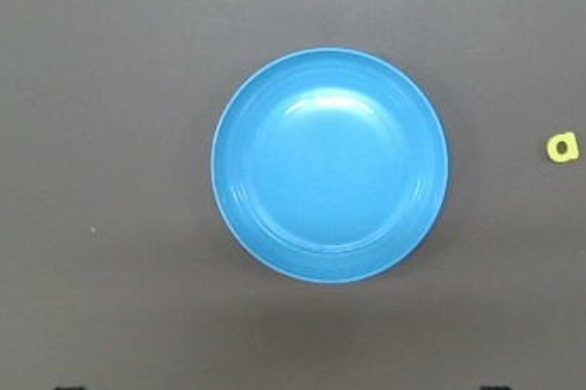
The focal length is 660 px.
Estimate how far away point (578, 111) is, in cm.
56.4
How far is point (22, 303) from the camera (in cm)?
59.6
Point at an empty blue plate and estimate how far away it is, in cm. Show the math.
Location: (329, 166)
Opposite edges: (210, 166), (448, 166)
Apparent size = 448 − 210 = 238 px
Actual size ≈ 19.9 cm
Depth = focal length × actual size / apparent size = 660 × 19.9 / 238 = 55.2 cm
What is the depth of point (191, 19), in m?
0.568
